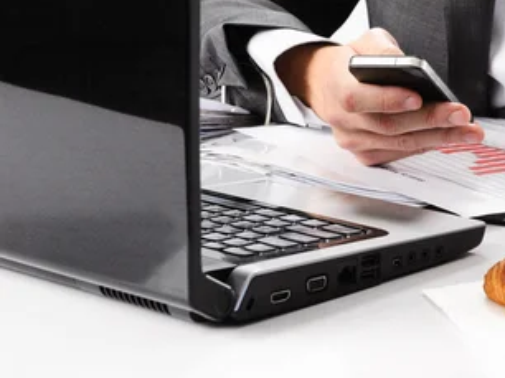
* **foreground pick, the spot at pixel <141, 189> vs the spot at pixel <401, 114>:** The spot at pixel <141, 189>
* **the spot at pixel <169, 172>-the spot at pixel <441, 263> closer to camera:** The spot at pixel <169, 172>
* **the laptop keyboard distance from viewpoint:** 4 ft
